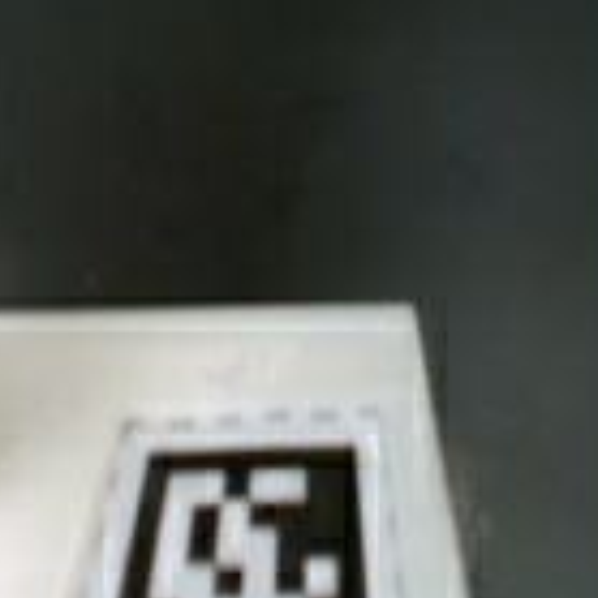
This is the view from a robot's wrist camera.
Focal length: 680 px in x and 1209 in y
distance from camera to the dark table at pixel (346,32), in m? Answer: ~0.122 meters
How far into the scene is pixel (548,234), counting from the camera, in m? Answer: ~0.128 meters
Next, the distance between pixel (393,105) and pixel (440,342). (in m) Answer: ~0.029 meters
